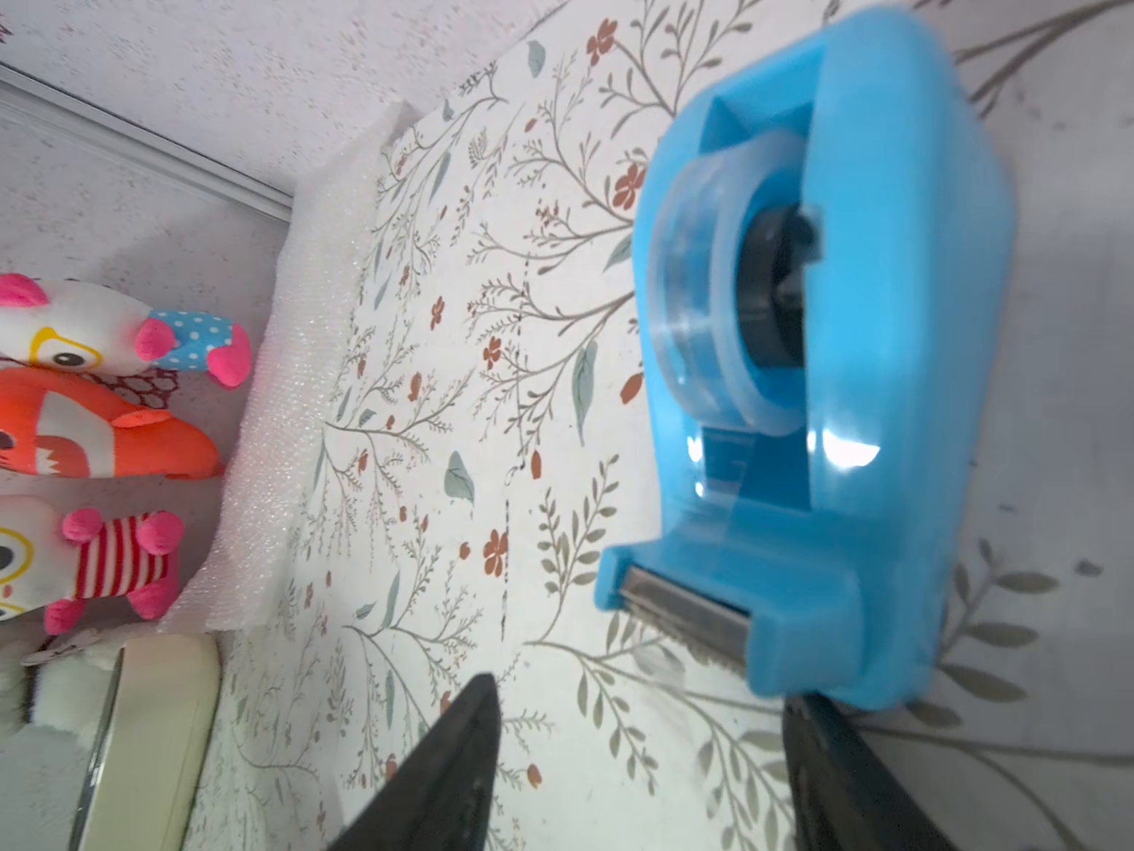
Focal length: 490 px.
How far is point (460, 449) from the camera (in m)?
0.220
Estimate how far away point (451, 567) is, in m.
0.206
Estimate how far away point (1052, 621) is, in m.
0.075
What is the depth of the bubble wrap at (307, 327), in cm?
42.1
